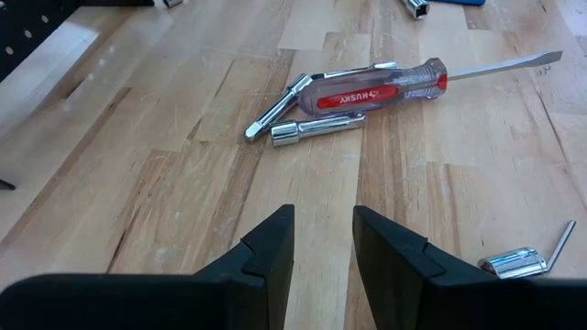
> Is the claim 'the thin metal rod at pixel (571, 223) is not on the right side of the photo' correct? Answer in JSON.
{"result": "no"}
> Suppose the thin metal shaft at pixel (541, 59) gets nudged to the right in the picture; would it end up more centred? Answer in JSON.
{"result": "no"}
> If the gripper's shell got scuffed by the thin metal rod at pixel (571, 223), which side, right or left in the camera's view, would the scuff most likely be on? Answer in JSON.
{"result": "right"}
